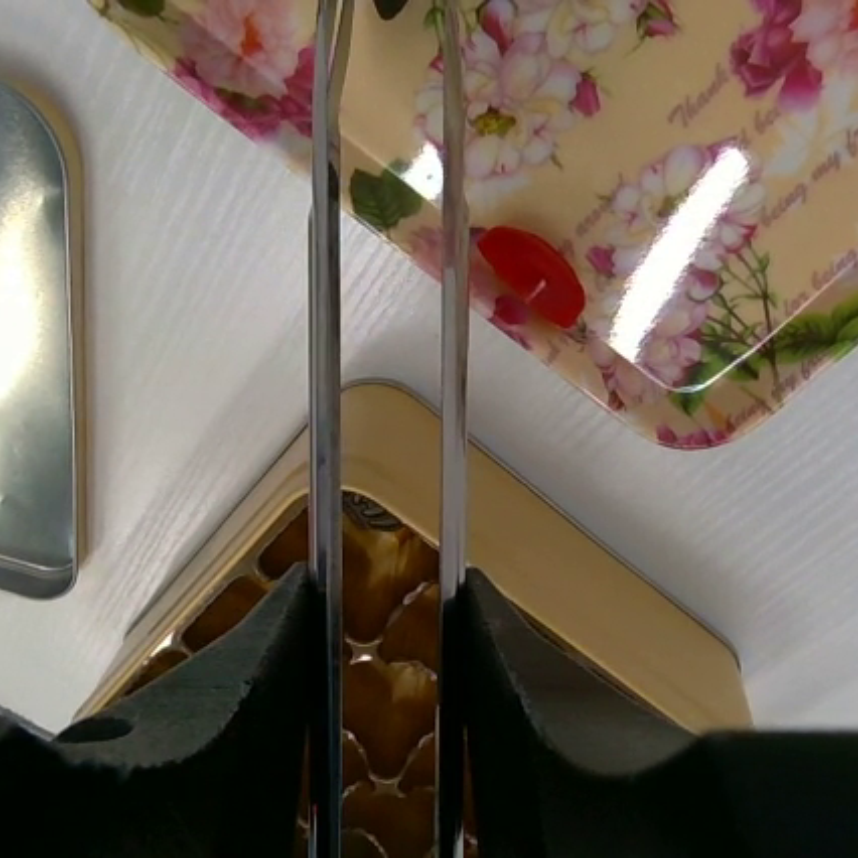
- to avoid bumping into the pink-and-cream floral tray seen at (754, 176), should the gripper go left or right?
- left
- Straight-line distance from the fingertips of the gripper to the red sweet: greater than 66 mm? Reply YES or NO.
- YES
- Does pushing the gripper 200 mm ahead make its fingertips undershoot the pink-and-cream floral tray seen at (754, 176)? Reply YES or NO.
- NO
